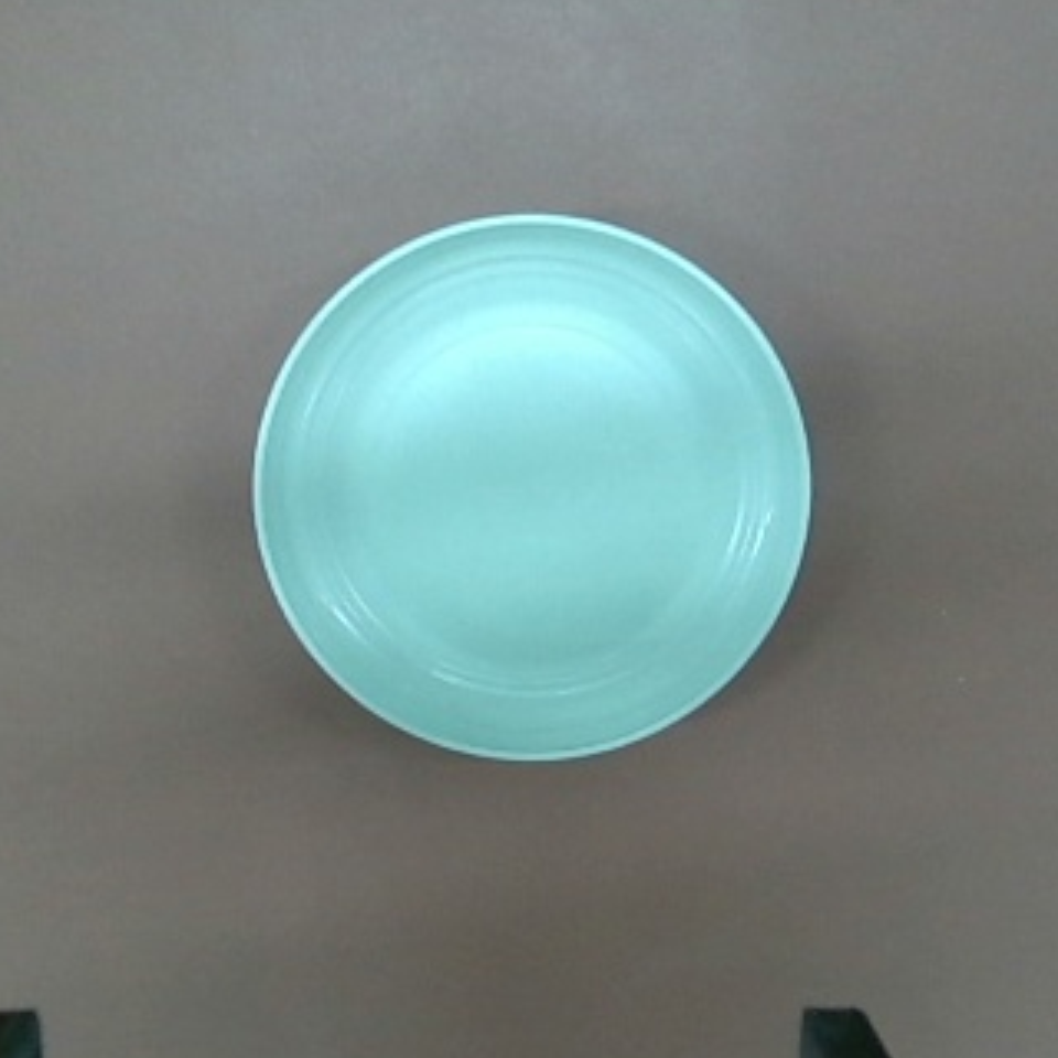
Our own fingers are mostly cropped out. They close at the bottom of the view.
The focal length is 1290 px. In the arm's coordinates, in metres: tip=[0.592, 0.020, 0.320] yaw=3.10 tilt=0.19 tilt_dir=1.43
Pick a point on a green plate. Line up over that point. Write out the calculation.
Green plate: pixel (537, 464)
Going straight down, the gripper lands at: (494, 483)
Error right in the image ≈ 0.016 m
Error up in the image ≈ 0.008 m
Image right, in the arm's axes = (cos(yaw), sin(yaw)) = (cos(3.10), sin(3.10)) = (-0.999, 0.042)
Image up, in the arm's axes = (-sin(yaw), cos(yaw)) = (-0.042, -0.999)
Move = error right × image right + error up × image up = 0.016 × (-0.999, 0.042) + 0.008 × (-0.042, -0.999) = (-0.016, -0.007) m
Goal = tip + move = (0.592, 0.020) + (-0.016, -0.007) = (0.576, 0.013) m
Length of the move = √((-0.016)² + (-0.007)²) = 0.017 m
Lined up to begin with (within 0.02 m)? 0.017 < 0.02, so yes
